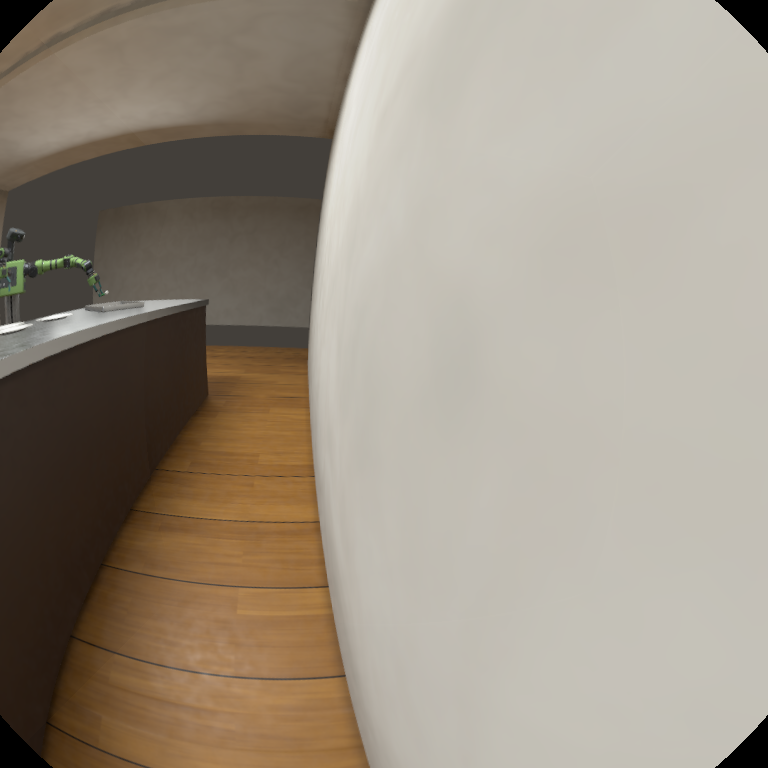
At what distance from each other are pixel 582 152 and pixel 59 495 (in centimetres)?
137.5

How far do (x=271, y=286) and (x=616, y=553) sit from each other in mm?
7796

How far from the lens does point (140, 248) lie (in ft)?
18.297

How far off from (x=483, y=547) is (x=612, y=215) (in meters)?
0.146

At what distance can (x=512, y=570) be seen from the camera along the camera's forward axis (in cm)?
10.4

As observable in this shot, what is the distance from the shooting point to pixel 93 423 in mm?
844

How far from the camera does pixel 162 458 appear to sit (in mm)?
1557

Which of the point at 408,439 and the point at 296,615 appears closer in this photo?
the point at 408,439

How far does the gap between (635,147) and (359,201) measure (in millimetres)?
558

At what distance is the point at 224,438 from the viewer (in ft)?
6.390

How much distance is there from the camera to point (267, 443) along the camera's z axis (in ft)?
6.524

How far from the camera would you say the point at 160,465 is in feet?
4.880

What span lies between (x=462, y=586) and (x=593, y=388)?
0.128m

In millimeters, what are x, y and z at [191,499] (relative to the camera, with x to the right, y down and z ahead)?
(-1007, 604, 1300)

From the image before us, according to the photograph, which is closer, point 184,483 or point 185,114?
point 184,483

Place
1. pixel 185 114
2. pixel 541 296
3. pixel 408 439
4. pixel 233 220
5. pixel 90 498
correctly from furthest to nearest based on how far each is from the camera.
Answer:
pixel 233 220
pixel 185 114
pixel 90 498
pixel 408 439
pixel 541 296

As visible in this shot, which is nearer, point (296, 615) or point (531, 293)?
point (531, 293)

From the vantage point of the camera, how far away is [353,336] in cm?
49.6

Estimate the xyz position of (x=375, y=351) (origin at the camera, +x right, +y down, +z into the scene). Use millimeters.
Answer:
(-10, -37, 346)

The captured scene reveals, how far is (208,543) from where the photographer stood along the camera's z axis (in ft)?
3.499

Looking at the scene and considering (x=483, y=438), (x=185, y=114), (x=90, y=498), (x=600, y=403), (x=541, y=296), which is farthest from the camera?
(x=185, y=114)

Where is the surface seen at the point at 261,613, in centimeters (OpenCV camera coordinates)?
(-43.8, 82.1, 81.6)

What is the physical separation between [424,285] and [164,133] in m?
4.863
